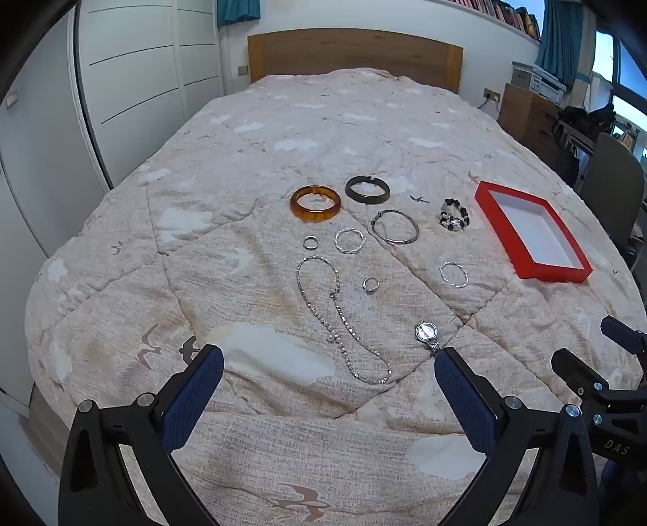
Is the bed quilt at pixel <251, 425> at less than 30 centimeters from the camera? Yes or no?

yes

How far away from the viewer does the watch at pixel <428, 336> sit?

roughly 24.6 centimeters

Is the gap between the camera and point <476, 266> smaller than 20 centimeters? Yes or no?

no

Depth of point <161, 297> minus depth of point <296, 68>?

roughly -106.1 centimeters

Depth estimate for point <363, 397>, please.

roughly 20.7 centimeters

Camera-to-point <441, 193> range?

roughly 39.8 centimeters

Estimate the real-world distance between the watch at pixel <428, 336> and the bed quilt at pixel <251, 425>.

roughly 19.3 centimeters

